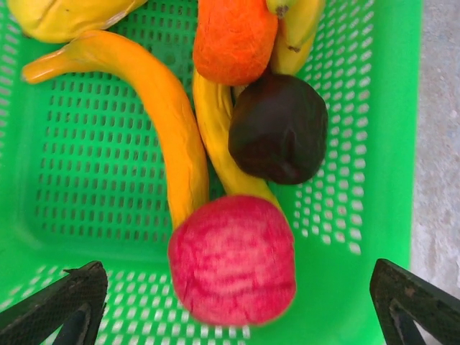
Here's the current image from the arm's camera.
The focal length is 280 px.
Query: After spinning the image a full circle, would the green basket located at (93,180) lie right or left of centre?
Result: left
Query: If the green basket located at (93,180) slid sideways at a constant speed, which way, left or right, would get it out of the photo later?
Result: right
